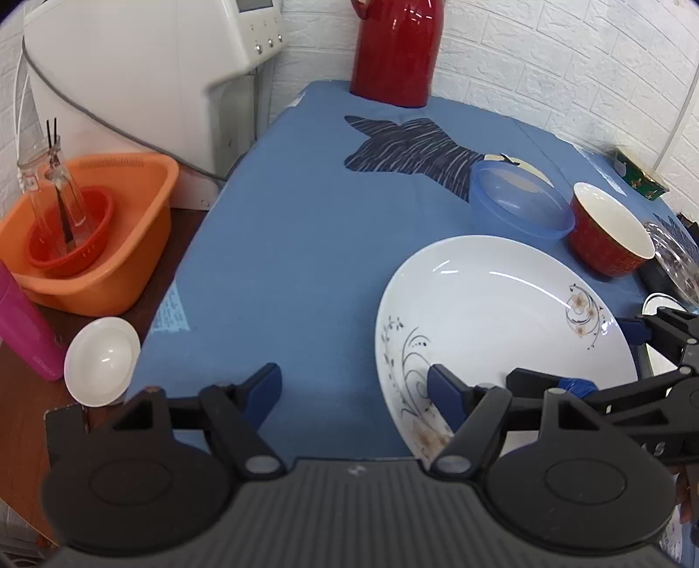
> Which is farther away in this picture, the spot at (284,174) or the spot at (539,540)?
The spot at (284,174).
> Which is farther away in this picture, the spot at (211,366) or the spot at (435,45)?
The spot at (435,45).
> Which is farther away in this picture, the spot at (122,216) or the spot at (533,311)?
The spot at (122,216).
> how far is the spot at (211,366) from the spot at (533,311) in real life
20.1 centimetres.
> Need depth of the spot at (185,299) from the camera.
18.4 centimetres.
